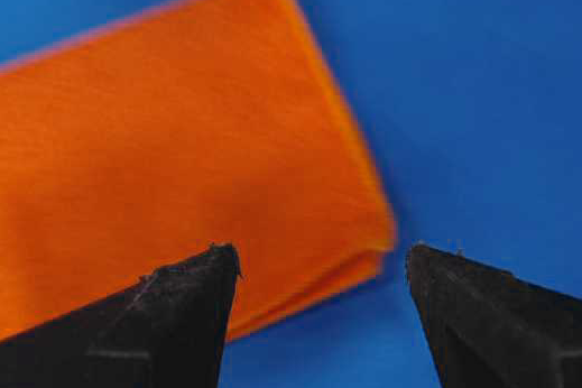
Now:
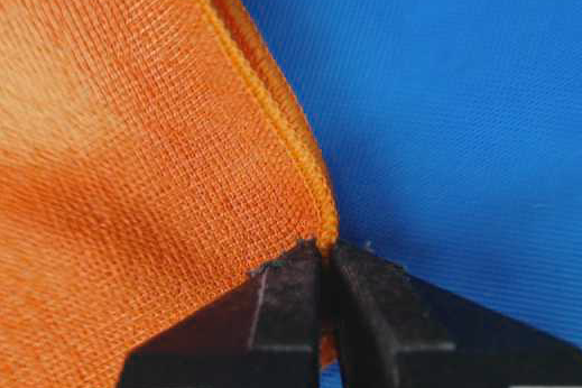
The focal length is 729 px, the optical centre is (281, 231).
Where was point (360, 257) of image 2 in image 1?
on the gripper
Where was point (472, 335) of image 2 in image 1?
on the gripper
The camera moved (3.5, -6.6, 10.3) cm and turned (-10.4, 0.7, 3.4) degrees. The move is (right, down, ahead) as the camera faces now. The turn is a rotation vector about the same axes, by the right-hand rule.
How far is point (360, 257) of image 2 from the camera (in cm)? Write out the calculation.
Same point in image 1: it moves with the camera, so can't triangulate
Depth ~ 13.8 cm
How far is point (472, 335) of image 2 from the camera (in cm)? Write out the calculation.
Same point in image 1: it moves with the camera, so can't triangulate
Depth ~ 9.2 cm
